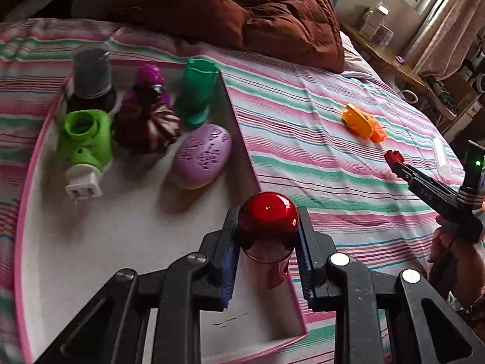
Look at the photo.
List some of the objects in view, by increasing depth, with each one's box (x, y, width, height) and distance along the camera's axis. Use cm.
- green plastic bottle: [58, 110, 54, 88]; 14.4 cm
- clear container: [72, 44, 40, 55]; 17.4 cm
- brown swirled object: [113, 86, 67, 67]; 17.8 cm
- purple oval soap: [170, 124, 62, 65]; 19.1 cm
- teal plastic cup: [174, 58, 45, 70]; 25.1 cm
- orange plastic toy: [342, 104, 45, 39]; 40.2 cm

